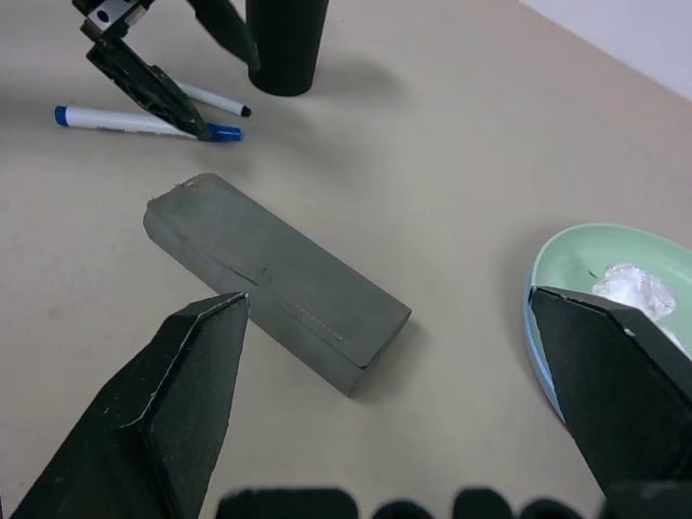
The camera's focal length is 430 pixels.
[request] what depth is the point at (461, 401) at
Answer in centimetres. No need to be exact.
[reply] 22
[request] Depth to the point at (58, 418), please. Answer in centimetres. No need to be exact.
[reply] 19
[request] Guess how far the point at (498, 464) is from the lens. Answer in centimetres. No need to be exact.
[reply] 21
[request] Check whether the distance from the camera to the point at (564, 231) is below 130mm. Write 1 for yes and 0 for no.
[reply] 0
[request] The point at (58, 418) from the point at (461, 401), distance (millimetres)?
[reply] 192
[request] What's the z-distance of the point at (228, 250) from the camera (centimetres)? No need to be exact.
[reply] 23
